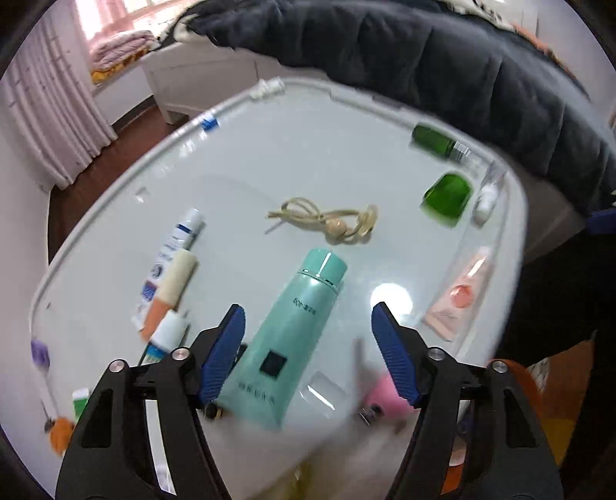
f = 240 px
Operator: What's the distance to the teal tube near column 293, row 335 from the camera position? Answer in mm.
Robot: 125
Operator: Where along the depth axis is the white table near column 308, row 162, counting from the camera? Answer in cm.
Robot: 23
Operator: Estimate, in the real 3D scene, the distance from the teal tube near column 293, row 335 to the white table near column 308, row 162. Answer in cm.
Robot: 17
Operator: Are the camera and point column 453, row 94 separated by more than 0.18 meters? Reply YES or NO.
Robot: YES
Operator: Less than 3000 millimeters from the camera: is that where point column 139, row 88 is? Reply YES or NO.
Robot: YES
